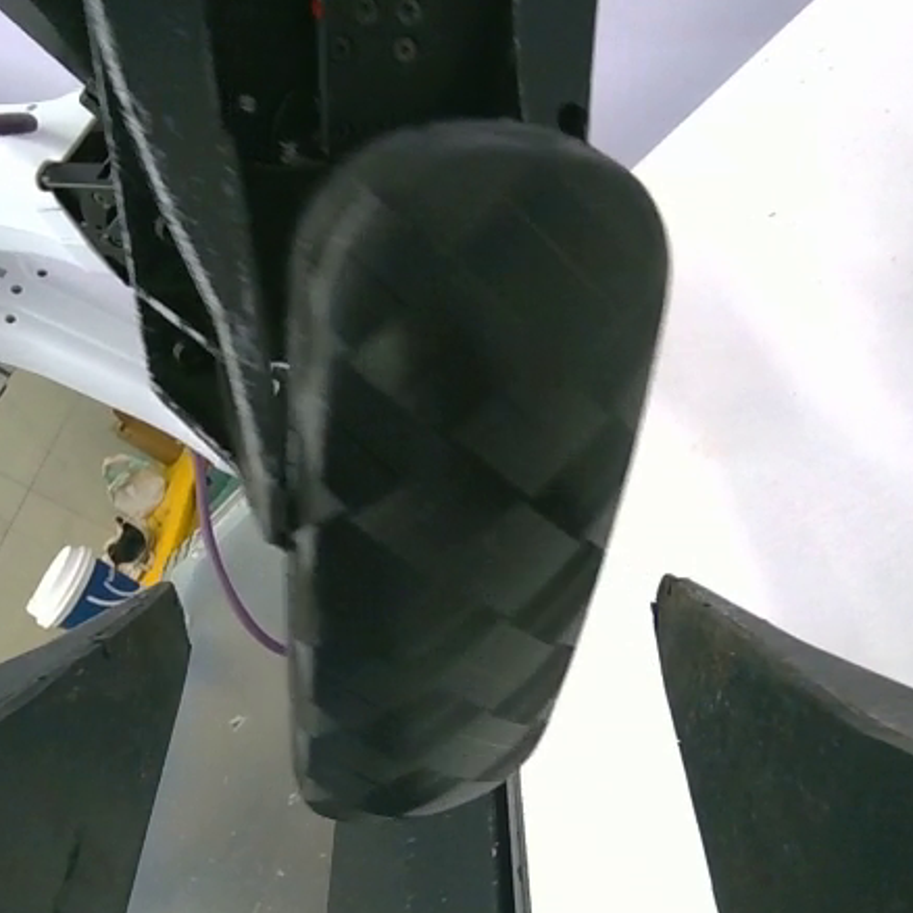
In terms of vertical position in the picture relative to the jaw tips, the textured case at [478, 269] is further up.
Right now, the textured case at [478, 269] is 6 cm from the gripper tips.
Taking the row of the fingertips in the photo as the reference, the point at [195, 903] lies below it.
